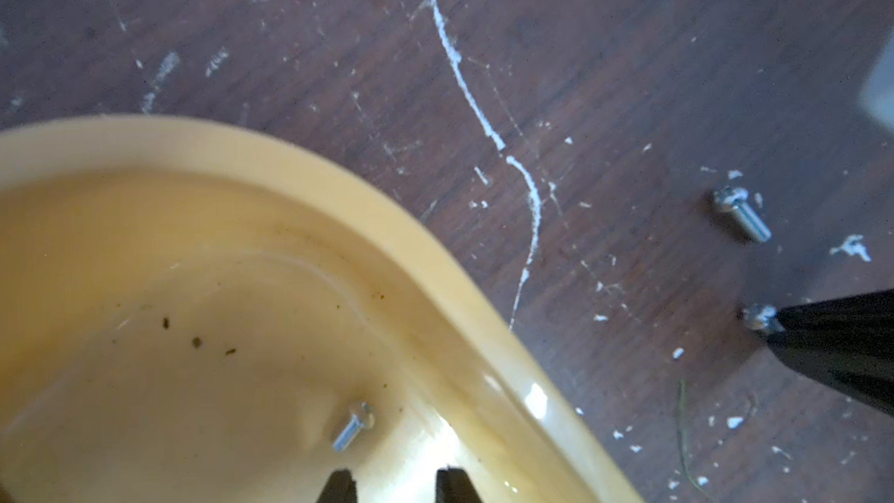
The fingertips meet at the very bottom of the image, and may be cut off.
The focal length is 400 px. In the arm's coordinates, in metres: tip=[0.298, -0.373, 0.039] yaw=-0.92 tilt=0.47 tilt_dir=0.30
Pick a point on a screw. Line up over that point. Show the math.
Screw: at (732, 202)
Spot straight below the gripper: (377, 444)
Gap right in the image ≈ 0.114 m
Gap up in the image ≈ 0.068 m
Image right, in the arm's axes = (cos(yaw), sin(yaw)) = (cos(-0.92), sin(-0.92)) = (0.606, -0.796)
Image up, in the arm's axes = (-sin(yaw), cos(yaw)) = (0.796, 0.606)
Move = gap right · image right + gap up · image up = 0.114 · (0.606, -0.796) + 0.068 · (0.796, 0.606) = (0.123, -0.050) m
Goal = tip + move = (0.298, -0.373) + (0.123, -0.050) = (0.421, -0.423) m
Distance to move = √(0.123² + (-0.050)²) = 0.133 m
Lined up before moving (within 0.02 m)? 0.133 ≥ 0.02, so no
